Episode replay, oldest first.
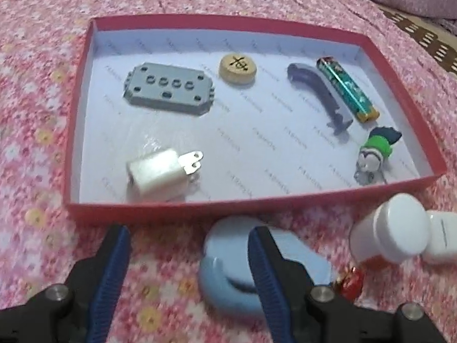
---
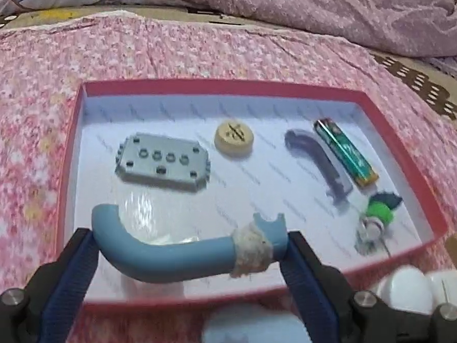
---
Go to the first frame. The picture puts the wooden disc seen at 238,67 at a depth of 24.8 cm.
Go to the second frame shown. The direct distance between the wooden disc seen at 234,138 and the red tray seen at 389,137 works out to 15.9 cm.
